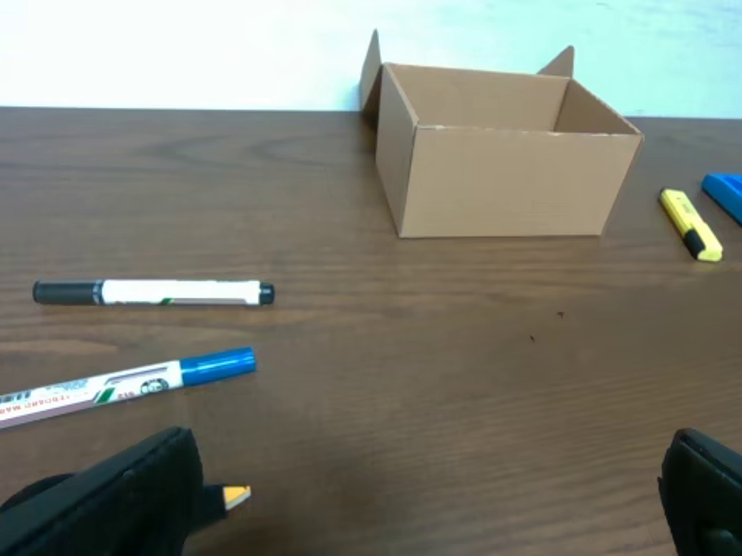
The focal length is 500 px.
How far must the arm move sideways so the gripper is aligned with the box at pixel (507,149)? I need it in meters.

right 0.060

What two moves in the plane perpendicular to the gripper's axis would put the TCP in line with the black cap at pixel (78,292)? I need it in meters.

left 0.214 / down 0.070

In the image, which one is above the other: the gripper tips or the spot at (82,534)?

The gripper tips

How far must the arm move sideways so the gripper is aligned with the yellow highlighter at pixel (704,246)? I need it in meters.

right 0.249

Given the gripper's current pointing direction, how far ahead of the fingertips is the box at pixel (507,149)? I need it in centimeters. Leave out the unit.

31.1

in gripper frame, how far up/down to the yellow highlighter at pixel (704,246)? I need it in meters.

down 0.100

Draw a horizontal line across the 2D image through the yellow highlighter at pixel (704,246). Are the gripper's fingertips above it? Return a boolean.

False

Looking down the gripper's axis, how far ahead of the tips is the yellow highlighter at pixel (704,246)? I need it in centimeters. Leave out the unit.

34.7

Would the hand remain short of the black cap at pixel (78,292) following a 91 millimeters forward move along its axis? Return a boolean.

True

